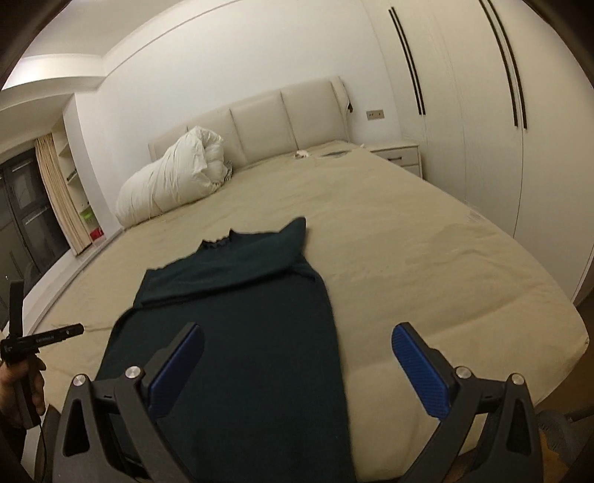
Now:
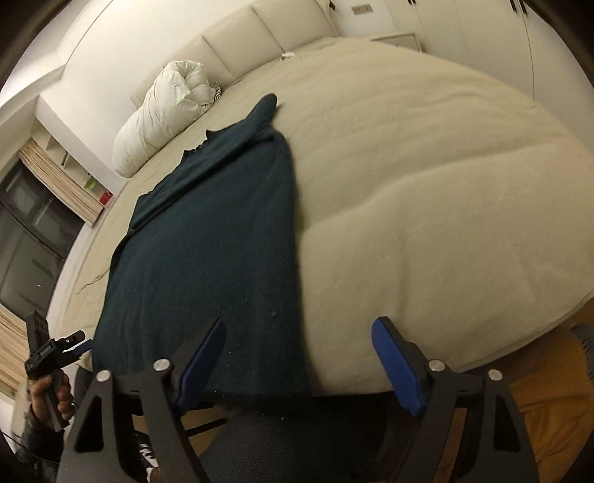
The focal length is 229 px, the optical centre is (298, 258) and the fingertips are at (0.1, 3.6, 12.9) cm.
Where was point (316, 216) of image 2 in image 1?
[357, 366]
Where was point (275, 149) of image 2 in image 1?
[316, 292]
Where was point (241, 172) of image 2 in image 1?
[278, 300]
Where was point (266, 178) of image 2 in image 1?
[310, 321]
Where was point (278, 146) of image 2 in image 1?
[320, 290]
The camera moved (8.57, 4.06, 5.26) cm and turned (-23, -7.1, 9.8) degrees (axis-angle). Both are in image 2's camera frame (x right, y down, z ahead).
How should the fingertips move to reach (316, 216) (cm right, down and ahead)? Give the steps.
Same point in image 1: (357, 366)
Lens distortion: too large to triangulate
Depth ≈ 17.5 cm
Right of the camera = (x − centre x) × depth / focal length = (316 − 298) × 17.5 / 229 = 1.4 cm
Down from the camera = (y − centre y) × depth / focal length = (216 − 258) × 17.5 / 229 = -3.2 cm
From the fingertips = (right, down, depth) − fingertips = (1.4, -3.2, 17.5) − (0.1, 3.6, 12.9) = (1.3, -6.8, 4.6) cm
If I closed now, would that point be between the fingertips? no
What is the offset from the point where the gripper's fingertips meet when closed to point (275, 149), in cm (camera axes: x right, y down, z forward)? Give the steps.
Same point in image 1: (316, 292)
Lens distortion: small
With the camera's turn undone = (316, 292) rotated by (23, 7.1, -9.8) degrees = (344, 192)
Shift in x = 344 − 275 = 69 px
Pixels from centre = 344 − 298 = 46 px
Depth = (focal length × move right − pixels from centre × move ahead) / shift = (229 × 8.57 − 46 × 5.26) / 69 = (1962.53 − 241.96) / 69 = 1720.57 / 69 = 24.9 cm
Right of the camera ≈ -2.7 cm
Down from the camera ≈ -12.9 cm
From the fingertips = (right, down, depth) − fingertips = (-2.7, -12.9, 24.9) − (0.1, 3.6, 12.9) = (-2.8, -16.5, 12.0) cm
If I closed now, would that point be between the fingertips? no
